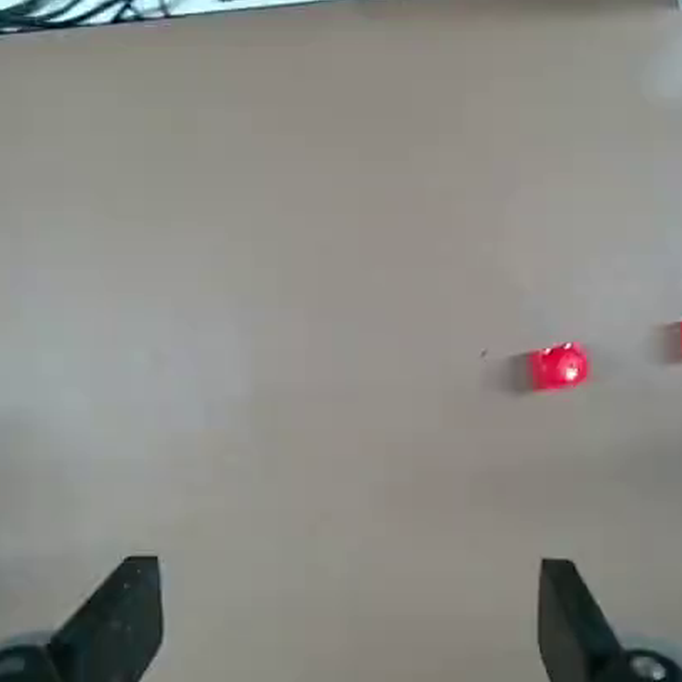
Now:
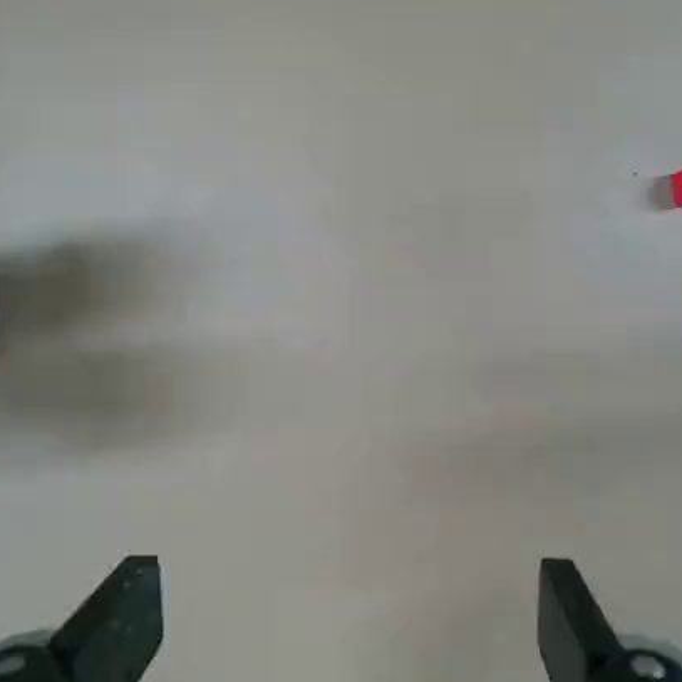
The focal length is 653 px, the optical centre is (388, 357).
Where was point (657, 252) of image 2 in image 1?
[513, 440]
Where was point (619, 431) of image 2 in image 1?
[480, 655]
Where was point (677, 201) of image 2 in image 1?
[534, 383]
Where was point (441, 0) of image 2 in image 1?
[254, 169]
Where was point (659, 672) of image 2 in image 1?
on the gripper
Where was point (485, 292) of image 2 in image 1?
[312, 494]
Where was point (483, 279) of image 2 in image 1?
[309, 479]
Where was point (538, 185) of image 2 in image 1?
[370, 369]
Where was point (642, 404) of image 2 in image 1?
[506, 621]
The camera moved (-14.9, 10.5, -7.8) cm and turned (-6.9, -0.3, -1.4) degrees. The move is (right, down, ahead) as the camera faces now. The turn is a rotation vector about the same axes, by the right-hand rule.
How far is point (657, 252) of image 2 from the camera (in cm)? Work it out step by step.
In image 1: (513, 440)
Lens distortion: small
With the camera's turn undone = (513, 440) rotated by (6.9, 0.3, 1.4) degrees = (514, 364)
Parallax in x = 514 - 657 = -143 px
Pixels from centre = 514 - 388 = 126 px
Depth = (focal length × move right - pixels from centre × move ahead) / parallax = (653 × (-14.9) - 126 × (-7.8)) / (-143) = (-9729.7 - (-982.8)) / (-143) = -8746.9 / (-143) = 61.2 cm
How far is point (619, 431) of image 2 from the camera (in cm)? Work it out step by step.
In image 1: (480, 655)
Lens distortion: small
With the camera's turn undone = (480, 655) rotated by (6.9, 0.3, 1.4) degrees = (473, 567)
Parallax in x = 473 - 619 = -146 px
Pixels from centre = 473 - 388 = 85 px
Depth = (focal length × move right - pixels from centre × move ahead) / parallax = (653 × (-14.9) - 85 × (-7.8)) / (-146) = (-9729.7 - (-663)) / (-146) = -9066.7 / (-146) = 62.1 cm
